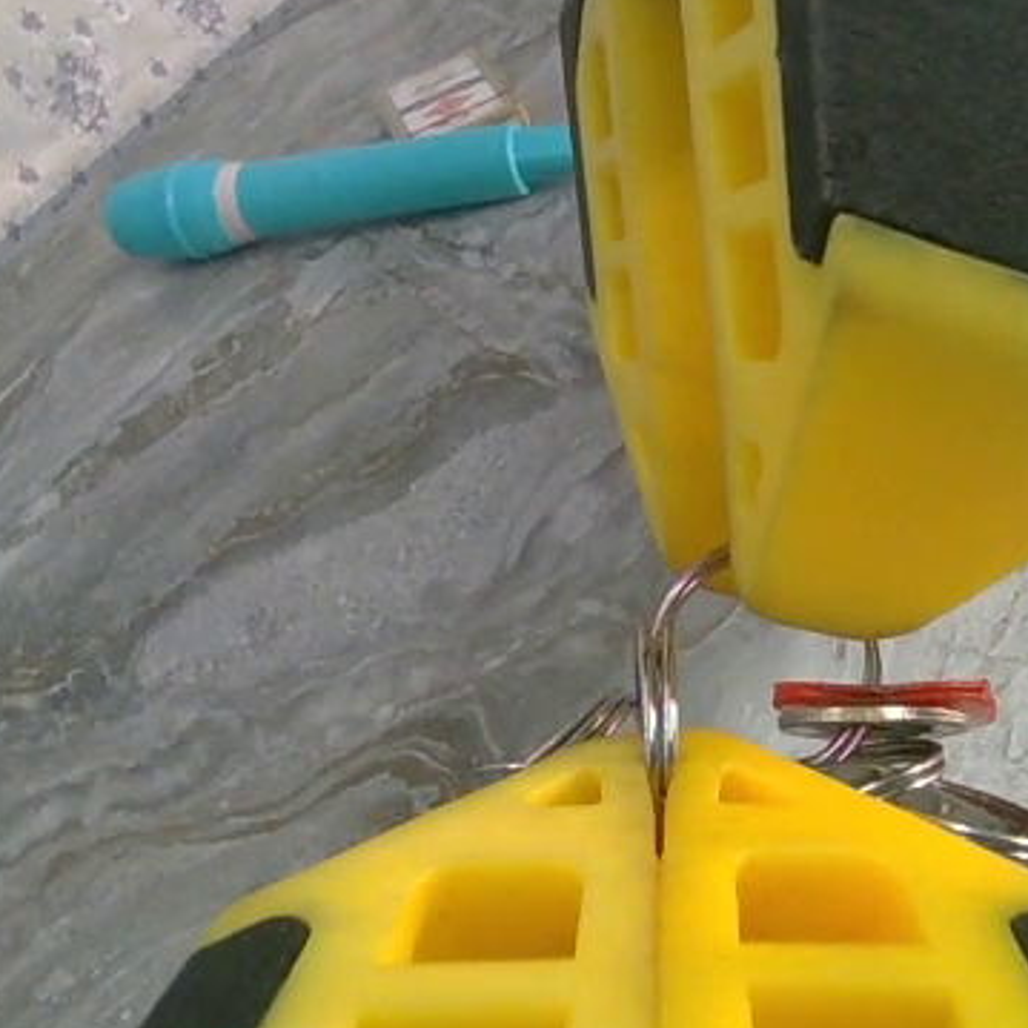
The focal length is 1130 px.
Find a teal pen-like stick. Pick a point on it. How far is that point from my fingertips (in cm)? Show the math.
Where the fingertips would meet: pixel (651, 802), depth ≈ 9.3 cm
Teal pen-like stick: pixel (193, 207), depth ≈ 50.9 cm
Forward = object depth - fingertip depth = 50.9 - 9.3 = 41.6 cm
Right of the fingertips ≈ -20.2 cm
Down from the fingertips ≈ -11.3 cm
Total distance = √(forward² + right² + down²) = √(41.6² + (-20.2)² + (-11.3)²) = 47.6 cm
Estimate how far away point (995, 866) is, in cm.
6.9
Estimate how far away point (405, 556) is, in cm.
36.0
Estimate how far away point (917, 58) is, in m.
0.066
